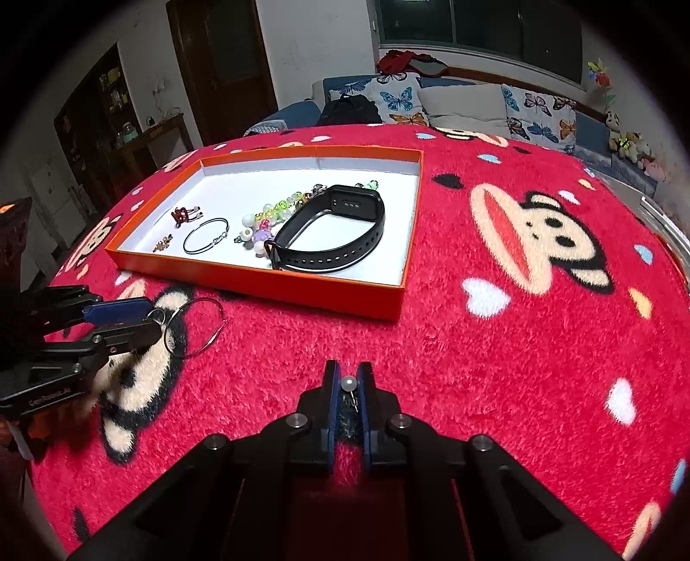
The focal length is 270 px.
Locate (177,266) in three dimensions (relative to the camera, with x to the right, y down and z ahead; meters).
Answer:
(-0.122, -0.023, 0.163)

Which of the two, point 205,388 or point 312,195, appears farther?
point 312,195

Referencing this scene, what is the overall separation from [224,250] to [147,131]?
7.919 ft

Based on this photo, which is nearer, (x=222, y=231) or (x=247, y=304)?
(x=247, y=304)

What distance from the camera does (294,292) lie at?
14.5cm

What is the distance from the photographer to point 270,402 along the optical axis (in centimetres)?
11.9

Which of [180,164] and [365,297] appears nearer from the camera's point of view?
[365,297]

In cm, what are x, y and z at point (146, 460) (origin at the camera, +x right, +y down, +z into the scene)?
(-11.1, 9.0, 9.6)

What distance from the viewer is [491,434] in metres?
0.096

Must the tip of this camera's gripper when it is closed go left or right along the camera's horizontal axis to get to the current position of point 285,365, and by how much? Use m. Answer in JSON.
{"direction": "left", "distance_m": 0.033}

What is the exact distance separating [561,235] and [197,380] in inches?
11.62

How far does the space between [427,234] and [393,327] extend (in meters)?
0.086

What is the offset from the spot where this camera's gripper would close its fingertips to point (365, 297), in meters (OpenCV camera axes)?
(0.008, -0.037, 0.004)

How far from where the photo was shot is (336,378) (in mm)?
109

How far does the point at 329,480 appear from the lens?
0.306 ft

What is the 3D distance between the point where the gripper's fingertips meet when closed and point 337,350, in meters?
0.014

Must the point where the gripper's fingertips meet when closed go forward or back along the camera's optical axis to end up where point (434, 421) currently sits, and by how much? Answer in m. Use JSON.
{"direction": "back", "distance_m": 0.023}

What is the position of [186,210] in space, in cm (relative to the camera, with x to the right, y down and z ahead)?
(-17.0, -9.4, 23.5)

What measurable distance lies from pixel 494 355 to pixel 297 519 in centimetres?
12.5

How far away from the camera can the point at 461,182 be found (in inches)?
9.31

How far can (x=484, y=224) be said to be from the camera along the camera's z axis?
7.59 inches

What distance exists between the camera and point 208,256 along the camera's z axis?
0.650ft

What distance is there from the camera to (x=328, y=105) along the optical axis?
127.4 centimetres

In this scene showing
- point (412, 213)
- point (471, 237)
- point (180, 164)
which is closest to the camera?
point (471, 237)

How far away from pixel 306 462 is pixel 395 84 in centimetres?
181.6

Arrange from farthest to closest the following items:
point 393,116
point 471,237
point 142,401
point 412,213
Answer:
point 393,116, point 412,213, point 471,237, point 142,401
